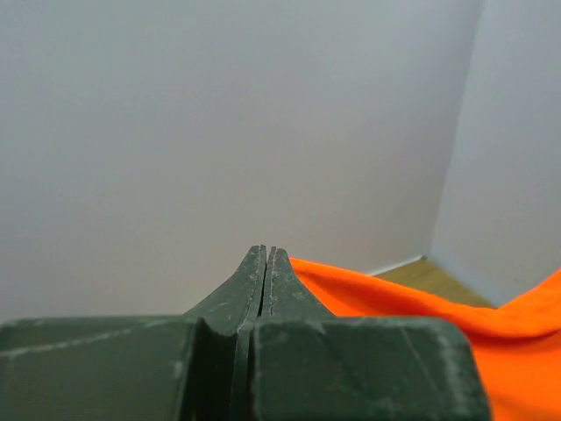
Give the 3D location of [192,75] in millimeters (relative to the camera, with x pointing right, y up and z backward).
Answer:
(-141, 217, -532)

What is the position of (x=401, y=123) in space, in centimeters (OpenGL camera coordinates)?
(26.6, 20.7, -76.8)

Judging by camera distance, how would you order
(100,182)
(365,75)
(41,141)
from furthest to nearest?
1. (365,75)
2. (100,182)
3. (41,141)

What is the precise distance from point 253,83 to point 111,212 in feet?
1.07

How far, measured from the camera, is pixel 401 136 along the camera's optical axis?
78.7cm

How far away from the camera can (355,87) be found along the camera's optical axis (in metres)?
0.67

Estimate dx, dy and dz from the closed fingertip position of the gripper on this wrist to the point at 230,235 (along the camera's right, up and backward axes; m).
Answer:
(-0.102, -0.025, -0.566)

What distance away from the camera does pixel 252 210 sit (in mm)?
709

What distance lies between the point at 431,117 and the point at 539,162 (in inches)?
9.48

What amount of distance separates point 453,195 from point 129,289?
84.1 centimetres

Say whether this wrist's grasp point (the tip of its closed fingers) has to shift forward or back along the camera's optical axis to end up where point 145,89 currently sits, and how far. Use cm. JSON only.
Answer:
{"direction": "forward", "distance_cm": 36.2}

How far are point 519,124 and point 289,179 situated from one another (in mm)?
513

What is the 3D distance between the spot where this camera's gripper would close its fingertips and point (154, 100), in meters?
0.46

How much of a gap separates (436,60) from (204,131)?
51.7 cm

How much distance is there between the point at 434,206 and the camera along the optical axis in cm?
96.6

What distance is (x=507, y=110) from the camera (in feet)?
2.46

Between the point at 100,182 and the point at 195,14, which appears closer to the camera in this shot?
the point at 195,14

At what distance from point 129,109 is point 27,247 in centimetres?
28.2

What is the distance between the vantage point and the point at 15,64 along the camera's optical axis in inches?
17.05

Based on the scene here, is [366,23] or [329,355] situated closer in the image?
[329,355]

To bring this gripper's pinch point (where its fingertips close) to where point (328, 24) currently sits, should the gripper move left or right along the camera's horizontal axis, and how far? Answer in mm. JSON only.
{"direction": "right", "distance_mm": 84}

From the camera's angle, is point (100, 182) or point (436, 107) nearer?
point (100, 182)

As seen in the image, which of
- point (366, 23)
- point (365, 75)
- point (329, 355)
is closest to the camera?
point (329, 355)

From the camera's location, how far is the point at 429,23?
675 millimetres

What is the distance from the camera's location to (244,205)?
69.5 centimetres

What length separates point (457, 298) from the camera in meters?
0.84

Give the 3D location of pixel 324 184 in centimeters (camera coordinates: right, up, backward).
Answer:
(9.2, 6.8, -75.7)
